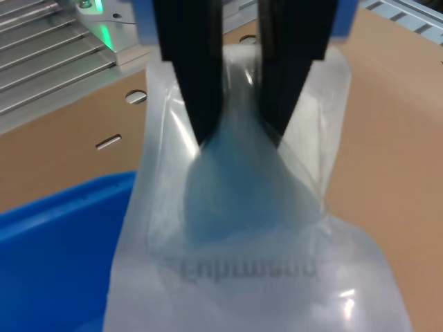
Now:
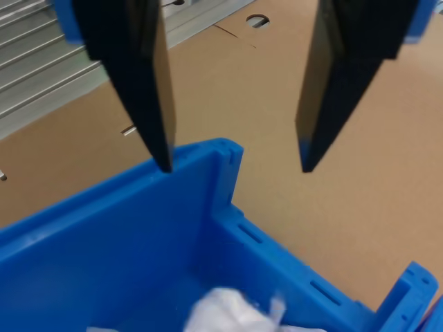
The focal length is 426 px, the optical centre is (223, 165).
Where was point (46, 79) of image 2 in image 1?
[37, 85]
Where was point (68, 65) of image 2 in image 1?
[60, 73]
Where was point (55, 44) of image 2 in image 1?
[52, 51]
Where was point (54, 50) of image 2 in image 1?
[49, 57]
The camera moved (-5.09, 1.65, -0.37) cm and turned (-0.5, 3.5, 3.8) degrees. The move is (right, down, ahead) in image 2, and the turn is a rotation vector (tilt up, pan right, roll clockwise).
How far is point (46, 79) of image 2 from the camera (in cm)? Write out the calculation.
Match in image 1: (37, 85)
Lens distortion: small
Corrected for the turn = (37, 85) rotated by (0.5, -3.5, -3.8) degrees = (0, 92)
Disparity in x = 0 - 46 = -46 px
Pixels from centre = 0 - 223 = -223 px
Depth = (focal length * move right - pixels from centre * move ahead) / disparity = (426 * (-5.09) - (-223) * (-0.37)) / (-46) = (-2168.34 - 82.51) / (-46) = -2250.85 / (-46) = 48.9 cm
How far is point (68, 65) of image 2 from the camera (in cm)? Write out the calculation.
Match in image 1: (60, 73)
Lens distortion: small
Corrected for the turn = (60, 73) rotated by (0.5, -3.5, -3.8) degrees = (23, 79)
Disparity in x = 23 - 68 = -45 px
Pixels from centre = 23 - 223 = -200 px
Depth = (focal length * move right - pixels from centre * move ahead) / disparity = (426 * (-5.09) - (-200) * (-0.37)) / (-45) = (-2168.34 - 74) / (-45) = -2242.34 / (-45) = 49.8 cm
